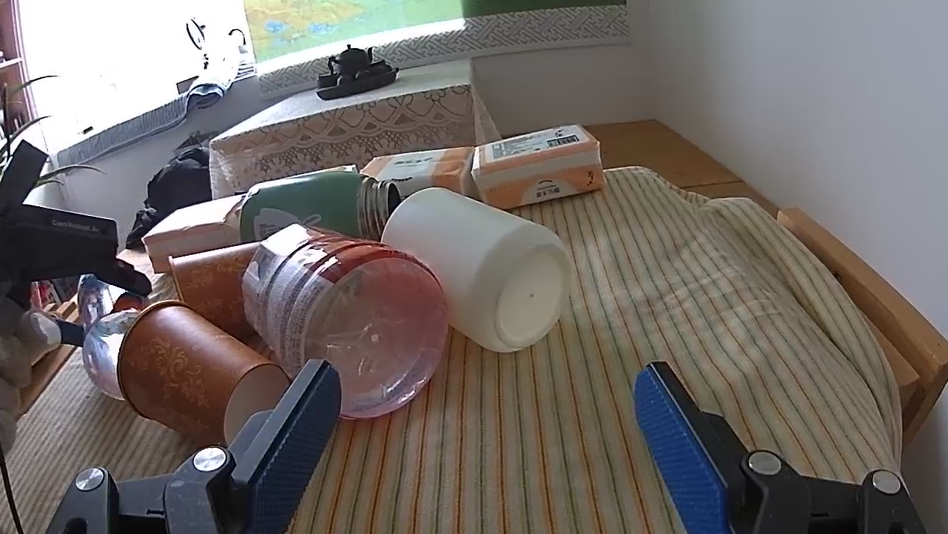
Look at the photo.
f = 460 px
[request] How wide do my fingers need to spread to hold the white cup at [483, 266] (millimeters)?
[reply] 61mm.
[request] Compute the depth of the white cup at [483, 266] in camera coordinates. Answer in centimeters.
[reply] 23.0cm.
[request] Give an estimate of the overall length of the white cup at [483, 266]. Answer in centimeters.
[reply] 11.9cm.
